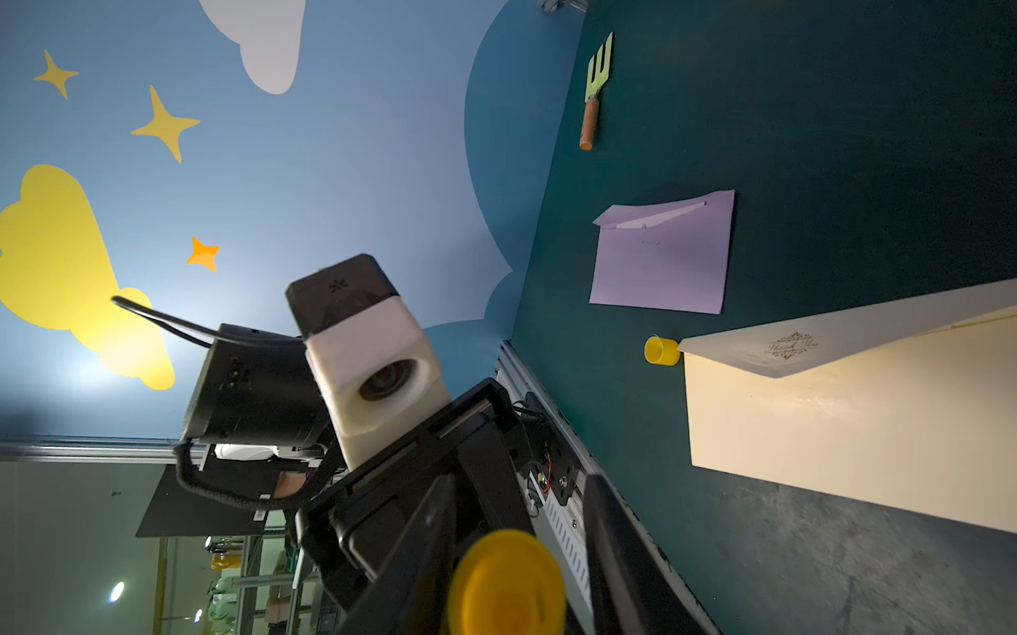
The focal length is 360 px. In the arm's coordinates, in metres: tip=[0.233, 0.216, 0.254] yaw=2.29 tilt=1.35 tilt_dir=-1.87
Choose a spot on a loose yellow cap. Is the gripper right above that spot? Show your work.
Loose yellow cap: pixel (660, 350)
Where the gripper would land: (975, 511)
Gap right in the picture ≈ -0.158 m
Gap up in the picture ≈ 0.137 m
Picture right, in the arm's axes = (cos(yaw), sin(yaw)) = (cos(2.29), sin(2.29)) = (-0.659, 0.752)
Picture up, in the arm's axes = (-sin(yaw), cos(yaw)) = (-0.752, -0.659)
Move = gap right × picture right + gap up × picture up = -0.158 × (-0.659, 0.752) + 0.137 × (-0.752, -0.659) = (0.001, -0.209) m
Target = tip + move = (0.233, 0.216) + (0.001, -0.209) = (0.234, 0.007) m
Length of the move = √(0.001² + (-0.209)²) = 0.209 m
Lined up (within 0.02 m)? 0.209 ≥ 0.02, so no
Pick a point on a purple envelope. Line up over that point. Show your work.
Purple envelope: pixel (660, 264)
Where the gripper would land: (975, 511)
Gap right in the picture ≈ -0.143 m
Gap up in the picture ≈ 0.229 m
Picture right, in the arm's axes = (cos(yaw), sin(yaw)) = (cos(2.29), sin(2.29)) = (-0.659, 0.752)
Picture up, in the arm's axes = (-sin(yaw), cos(yaw)) = (-0.752, -0.659)
Move = gap right × picture right + gap up × picture up = -0.143 × (-0.659, 0.752) + 0.229 × (-0.752, -0.659) = (-0.078, -0.258) m
Target = tip + move = (0.233, 0.216) + (-0.078, -0.258) = (0.155, -0.042) m
Length of the move = √((-0.078)² + (-0.258)²) = 0.270 m
Lined up already (within 0.02 m)? 0.270 ≥ 0.02, so no
